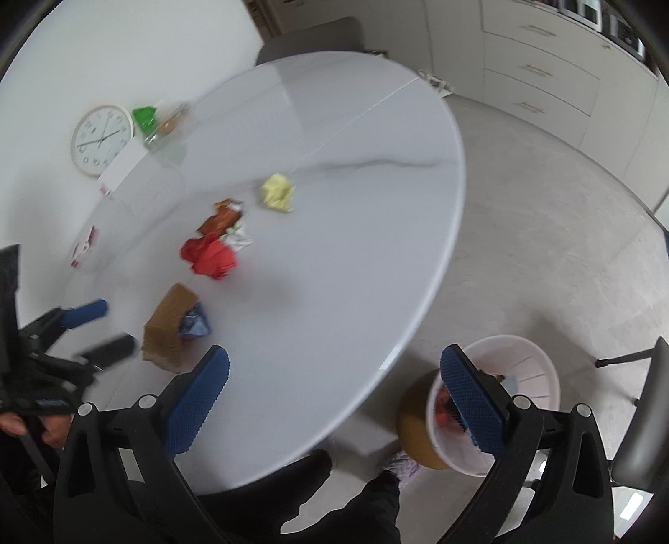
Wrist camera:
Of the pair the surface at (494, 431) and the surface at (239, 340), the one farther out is the surface at (239, 340).
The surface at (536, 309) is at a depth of 0.789 m.
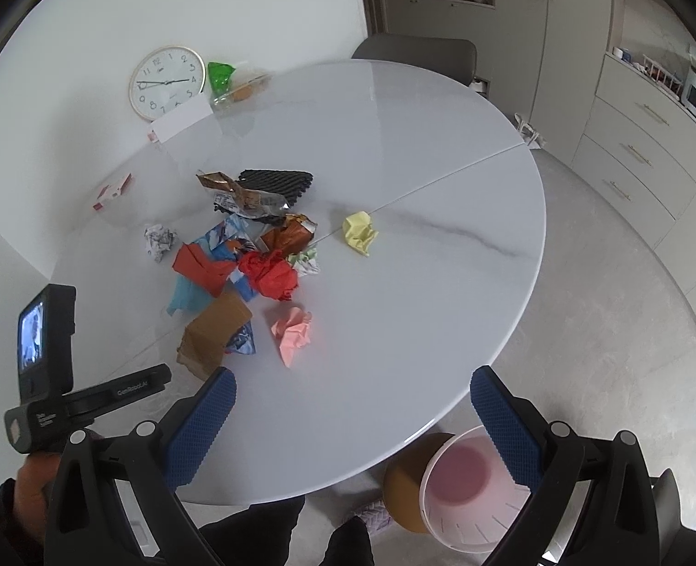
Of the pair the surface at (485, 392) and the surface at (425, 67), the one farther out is the surface at (425, 67).
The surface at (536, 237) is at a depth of 0.303 m.
